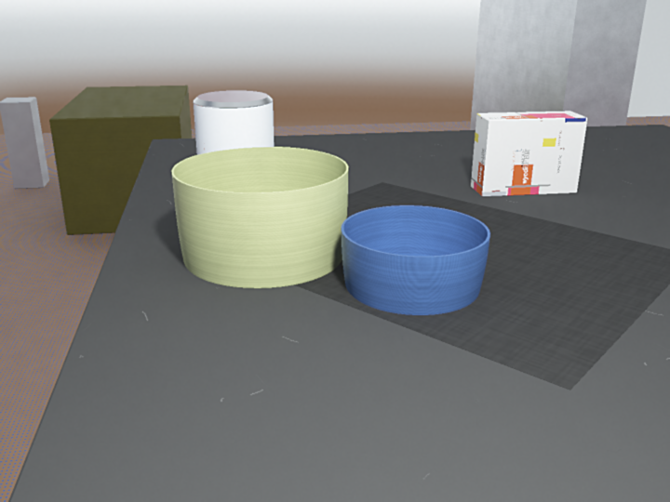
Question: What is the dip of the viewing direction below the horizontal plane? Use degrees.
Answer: 22

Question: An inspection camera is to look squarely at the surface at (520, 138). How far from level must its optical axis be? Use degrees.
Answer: 0

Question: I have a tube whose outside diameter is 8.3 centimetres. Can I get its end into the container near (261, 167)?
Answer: yep

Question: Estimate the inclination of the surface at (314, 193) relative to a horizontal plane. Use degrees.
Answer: 90

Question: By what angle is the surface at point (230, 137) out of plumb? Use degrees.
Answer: 0

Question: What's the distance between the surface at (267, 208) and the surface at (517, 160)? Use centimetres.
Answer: 33.5

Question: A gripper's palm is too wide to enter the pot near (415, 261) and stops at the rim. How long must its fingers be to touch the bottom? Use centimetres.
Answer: 4.0

